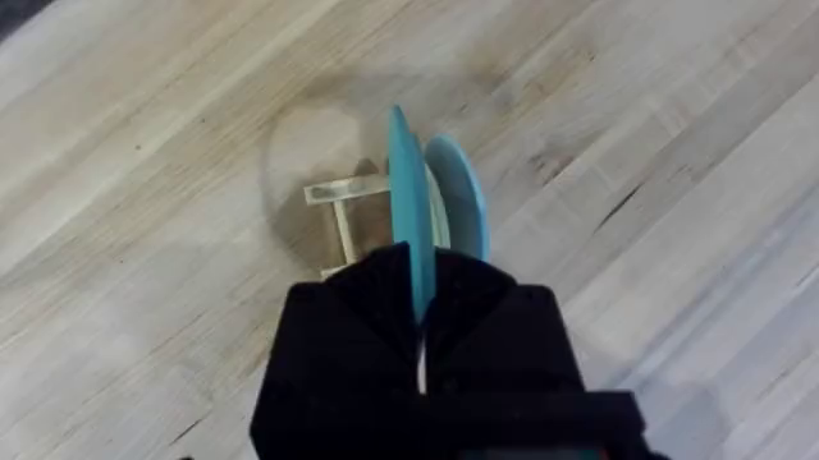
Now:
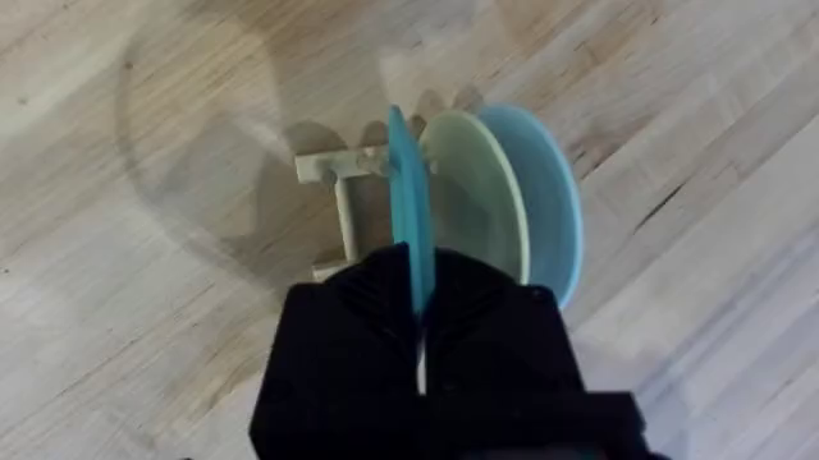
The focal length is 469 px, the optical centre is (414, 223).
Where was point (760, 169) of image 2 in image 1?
[714, 171]
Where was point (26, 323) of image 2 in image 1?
[131, 299]
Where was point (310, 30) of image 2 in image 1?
[322, 87]
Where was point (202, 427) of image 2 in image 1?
[248, 385]
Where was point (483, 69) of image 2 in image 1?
[452, 105]
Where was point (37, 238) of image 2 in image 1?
[141, 238]
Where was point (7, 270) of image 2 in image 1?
[121, 260]
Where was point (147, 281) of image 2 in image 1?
[211, 269]
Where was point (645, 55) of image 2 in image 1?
[588, 85]
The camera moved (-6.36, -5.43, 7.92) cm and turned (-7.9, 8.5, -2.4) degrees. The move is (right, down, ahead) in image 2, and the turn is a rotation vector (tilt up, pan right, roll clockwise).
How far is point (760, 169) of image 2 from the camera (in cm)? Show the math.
Match in image 1: (714, 171)
Lens distortion: small
Without the rotation = (714, 171) rotated by (7.9, -8.5, 2.4) degrees = (632, 121)
Disparity in x = 632 - 760 = -128 px
Pixels from centre = 632 - 414 = 218 px
Depth = (focal length · move right - pixels from centre · move ahead) / disparity = (469 · (-6.36) - 218 · 7.92) / (-128) = (-2982.84 - 1726.56) / (-128) = -4709.4 / (-128) = 36.8 cm
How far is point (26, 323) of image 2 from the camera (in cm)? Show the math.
Match in image 1: (131, 299)
Lens distortion: small
Without the rotation = (131, 299) rotated by (7.9, -8.5, 2.4) degrees = (28, 224)
Disparity in y = 224 - 323 = -99 px
Pixels from centre = 224 - 223 = 1 px
Depth = (focal length · move down - pixels from centre · move ahead) / disparity = (469 · (-5.43) - 1 · 7.92) / (-99) = (-2546.67 - 7.92) / (-99) = -2554.59 / (-99) = 25.8 cm
